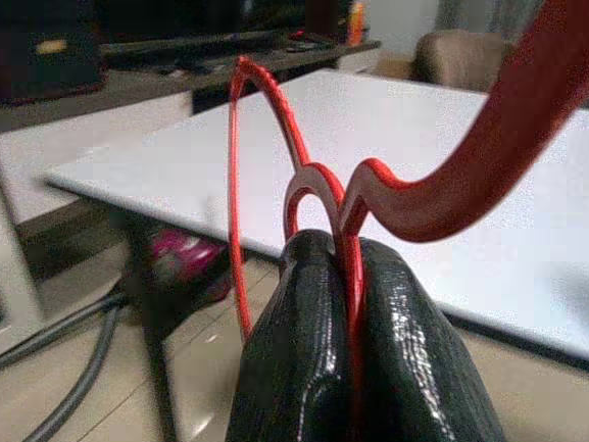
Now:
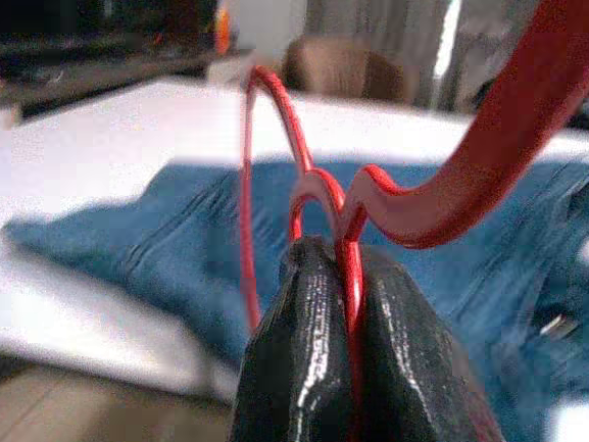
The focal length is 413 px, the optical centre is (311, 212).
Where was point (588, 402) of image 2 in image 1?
out of view
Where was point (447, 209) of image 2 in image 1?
on the gripper
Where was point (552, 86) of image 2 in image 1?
on the gripper
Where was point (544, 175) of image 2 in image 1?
out of view
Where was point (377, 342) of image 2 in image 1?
on the gripper
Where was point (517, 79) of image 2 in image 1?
on the gripper
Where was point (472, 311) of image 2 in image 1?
out of view
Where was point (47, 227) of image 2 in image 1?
hidden
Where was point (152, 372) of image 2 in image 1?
hidden
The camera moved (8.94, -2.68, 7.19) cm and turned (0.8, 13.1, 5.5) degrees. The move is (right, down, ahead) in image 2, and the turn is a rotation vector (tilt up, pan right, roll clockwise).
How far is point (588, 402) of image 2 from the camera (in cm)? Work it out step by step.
In image 1: out of view, so can't triangulate
Depth ≈ 21.9 cm
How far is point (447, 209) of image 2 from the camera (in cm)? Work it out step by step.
In image 1: it moves with the camera, so can't triangulate
Depth ≈ 5.4 cm
